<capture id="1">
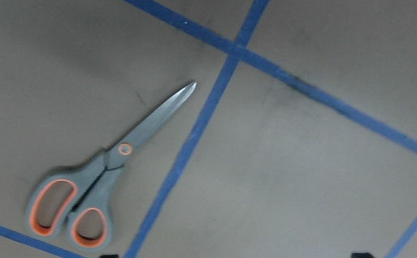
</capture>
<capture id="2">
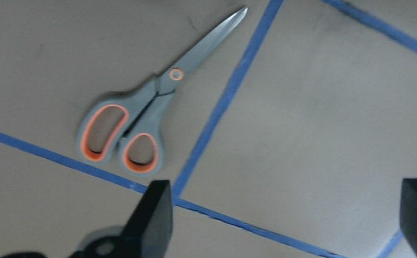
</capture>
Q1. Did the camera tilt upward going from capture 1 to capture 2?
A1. no

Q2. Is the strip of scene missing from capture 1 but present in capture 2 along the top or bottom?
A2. bottom

